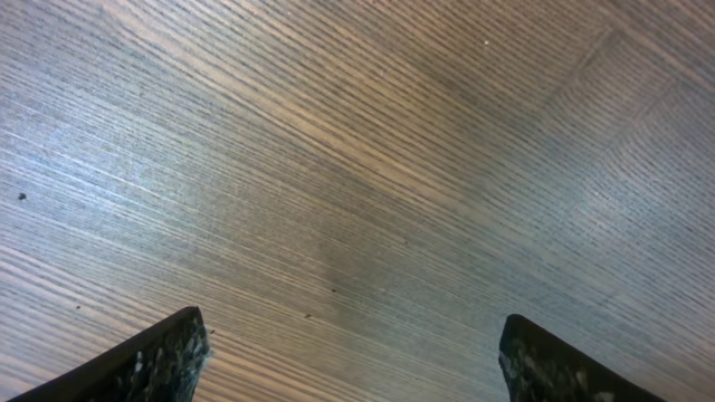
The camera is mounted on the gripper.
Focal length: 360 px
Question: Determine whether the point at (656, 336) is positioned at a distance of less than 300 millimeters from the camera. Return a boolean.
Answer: True

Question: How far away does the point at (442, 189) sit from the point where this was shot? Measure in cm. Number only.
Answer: 16.5

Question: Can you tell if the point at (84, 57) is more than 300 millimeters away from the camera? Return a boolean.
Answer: False

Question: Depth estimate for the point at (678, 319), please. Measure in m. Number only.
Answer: 0.202

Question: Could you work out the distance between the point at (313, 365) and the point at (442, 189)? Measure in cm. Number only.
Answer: 13.1

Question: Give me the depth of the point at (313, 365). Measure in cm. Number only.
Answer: 21.4

